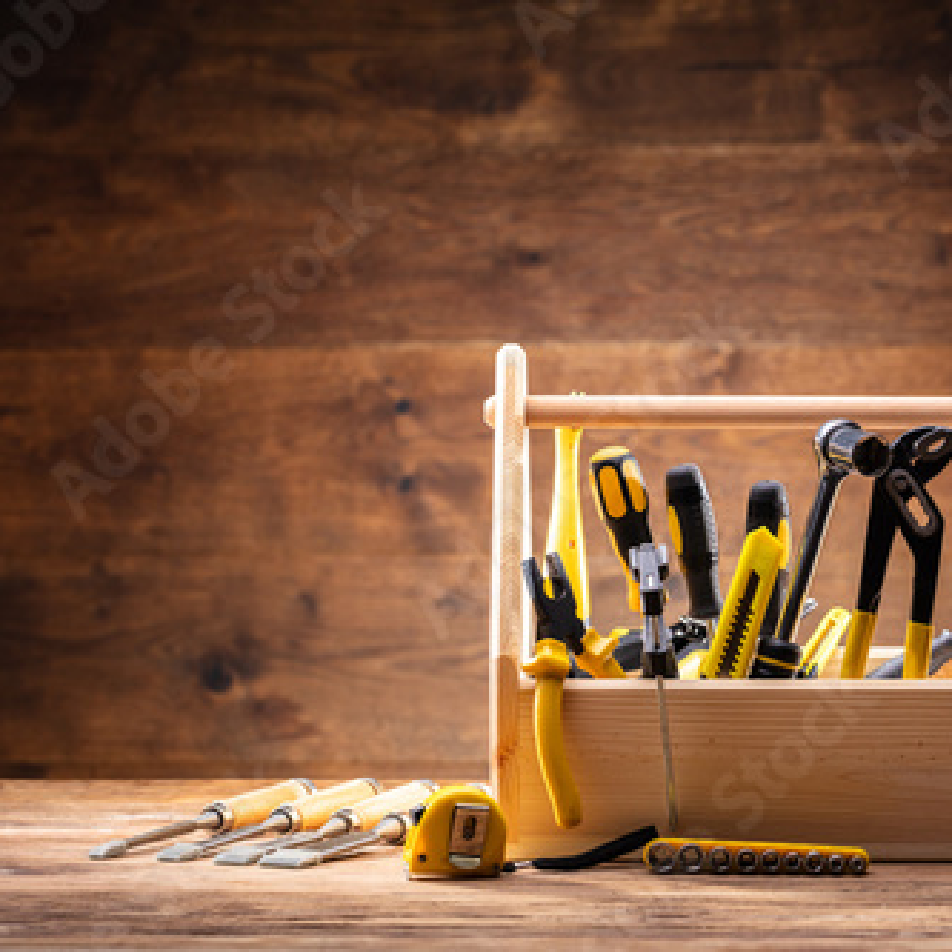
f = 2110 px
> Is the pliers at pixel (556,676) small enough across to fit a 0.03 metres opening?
No.
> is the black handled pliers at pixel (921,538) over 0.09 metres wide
No.
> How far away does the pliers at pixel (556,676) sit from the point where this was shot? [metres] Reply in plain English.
Estimated at 1.3 metres.
